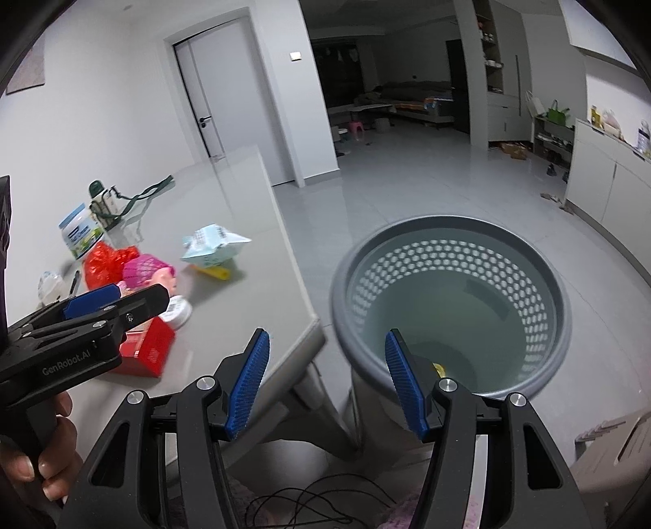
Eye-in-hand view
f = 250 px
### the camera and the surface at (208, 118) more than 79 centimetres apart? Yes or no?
yes

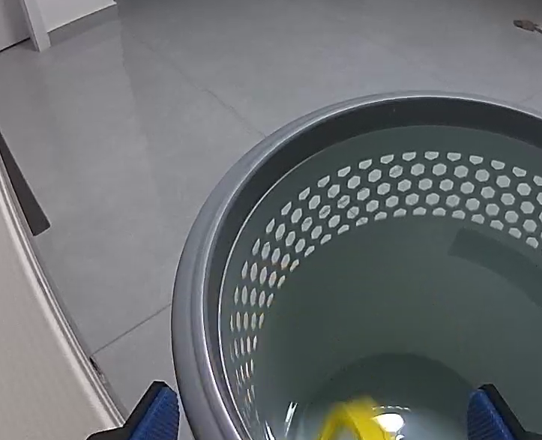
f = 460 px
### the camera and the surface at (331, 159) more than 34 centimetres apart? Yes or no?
no

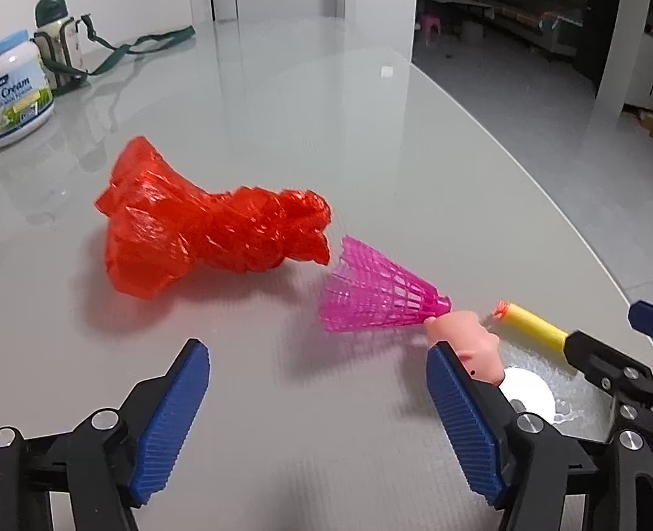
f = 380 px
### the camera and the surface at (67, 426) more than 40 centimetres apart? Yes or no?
no

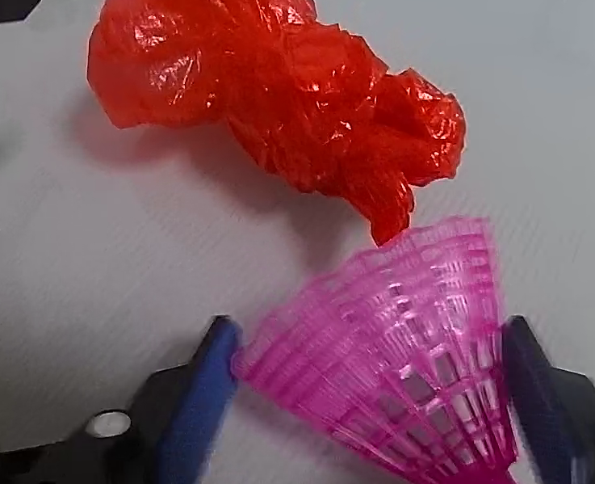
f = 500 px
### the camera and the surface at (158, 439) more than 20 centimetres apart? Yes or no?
no

